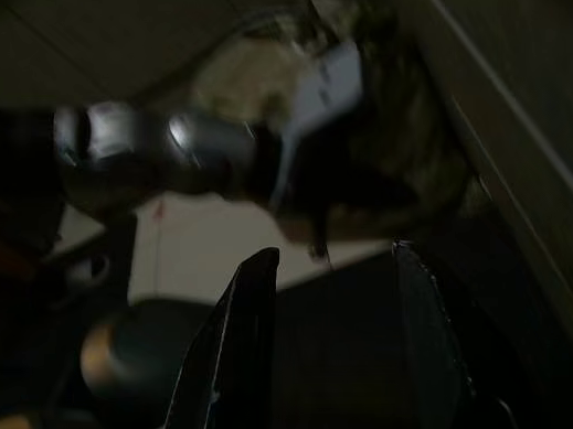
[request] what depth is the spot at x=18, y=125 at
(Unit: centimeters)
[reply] Roughly 30.5 cm.
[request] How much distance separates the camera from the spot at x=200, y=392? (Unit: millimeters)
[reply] Estimated at 69 mm.
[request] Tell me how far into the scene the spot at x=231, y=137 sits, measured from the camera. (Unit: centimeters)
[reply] Its depth is about 32.4 cm.
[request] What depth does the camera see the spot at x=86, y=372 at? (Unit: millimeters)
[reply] 365 mm, roughly.
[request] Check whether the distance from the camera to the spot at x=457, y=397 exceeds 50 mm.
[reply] Yes.
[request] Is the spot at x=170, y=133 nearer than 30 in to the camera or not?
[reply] Yes.
